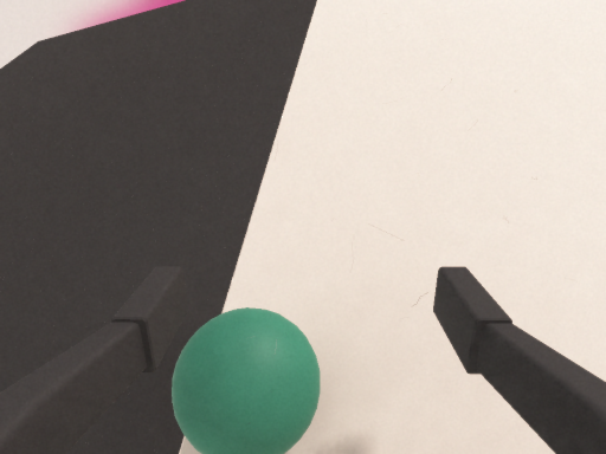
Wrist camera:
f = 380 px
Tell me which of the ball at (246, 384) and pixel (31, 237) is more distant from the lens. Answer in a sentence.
Pixel (31, 237) is more distant.
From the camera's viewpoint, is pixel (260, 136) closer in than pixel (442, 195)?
Nope.
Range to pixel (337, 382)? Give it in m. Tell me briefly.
0.171 m from the camera.
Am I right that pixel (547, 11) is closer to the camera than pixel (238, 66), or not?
Yep.
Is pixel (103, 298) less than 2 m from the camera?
Yep.
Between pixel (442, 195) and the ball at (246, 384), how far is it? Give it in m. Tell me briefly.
approx 0.163 m
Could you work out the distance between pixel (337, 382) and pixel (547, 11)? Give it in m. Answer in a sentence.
It comes to 0.381 m.
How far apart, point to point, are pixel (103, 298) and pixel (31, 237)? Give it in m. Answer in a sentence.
It's about 0.718 m.
